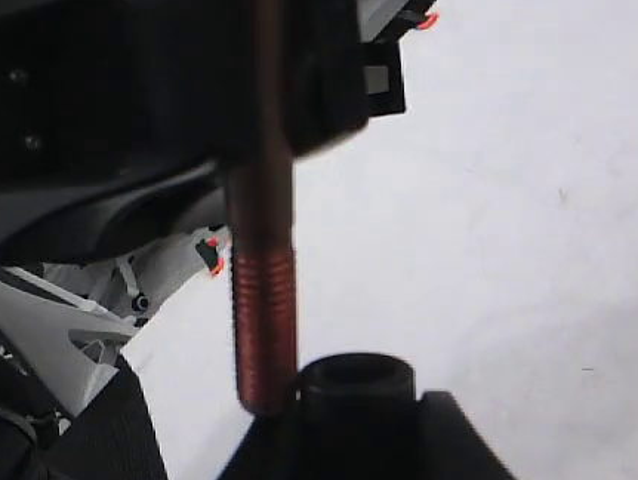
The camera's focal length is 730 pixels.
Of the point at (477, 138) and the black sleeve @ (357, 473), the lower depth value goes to the black sleeve @ (357, 473).
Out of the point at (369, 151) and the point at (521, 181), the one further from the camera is the point at (369, 151).
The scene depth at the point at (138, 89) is 107 millimetres.
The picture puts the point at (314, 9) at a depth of 95 millimetres.
